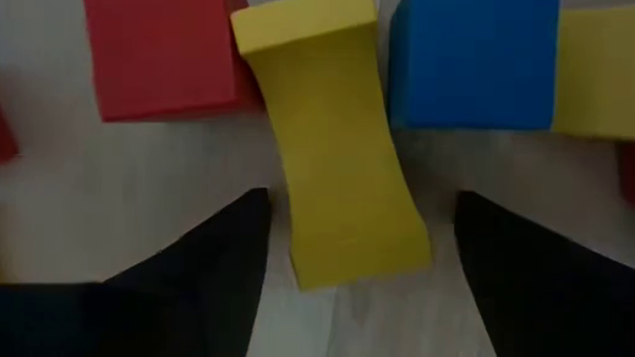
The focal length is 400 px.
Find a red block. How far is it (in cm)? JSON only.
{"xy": [173, 73], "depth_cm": 7.9}
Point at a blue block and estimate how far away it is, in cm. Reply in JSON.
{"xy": [474, 29], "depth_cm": 7.8}
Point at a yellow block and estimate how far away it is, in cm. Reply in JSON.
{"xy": [306, 34], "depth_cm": 7.8}
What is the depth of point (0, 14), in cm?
11.0
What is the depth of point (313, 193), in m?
0.090
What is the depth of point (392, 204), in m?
0.087
